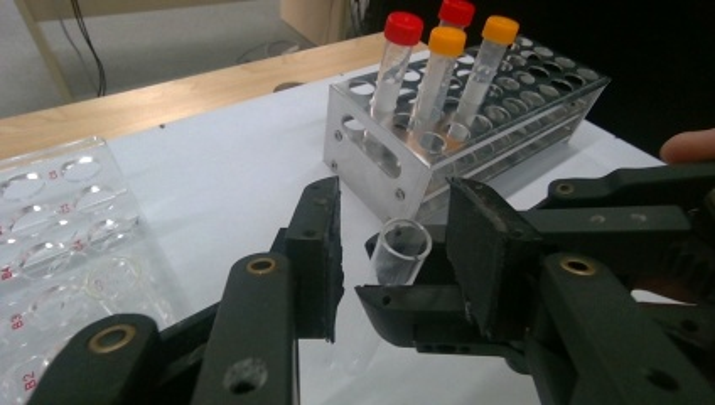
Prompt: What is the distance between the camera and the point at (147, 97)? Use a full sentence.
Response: The point at (147, 97) appears at a camera distance of 14.8 in.

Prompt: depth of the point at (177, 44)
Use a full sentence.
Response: The distance from the camera to the point at (177, 44) is 70.2 in.

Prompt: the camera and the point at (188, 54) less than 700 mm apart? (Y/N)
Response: N.

